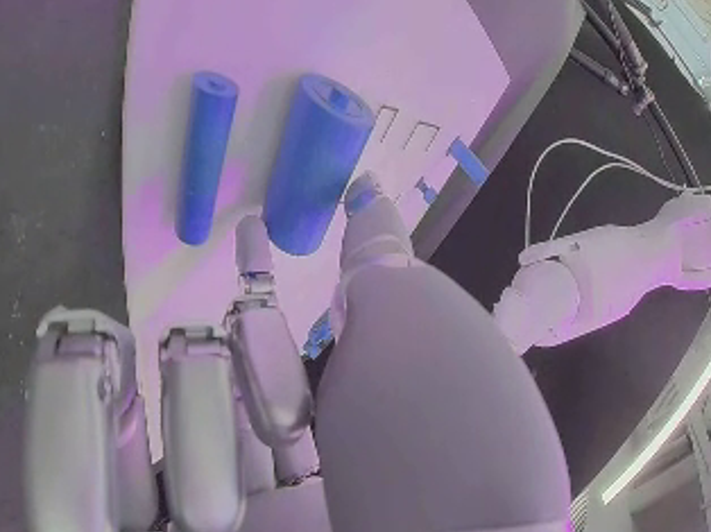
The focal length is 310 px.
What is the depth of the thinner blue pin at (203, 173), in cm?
9.1
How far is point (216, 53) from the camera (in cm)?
8.0
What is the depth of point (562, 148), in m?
0.56
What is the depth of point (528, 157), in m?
0.62
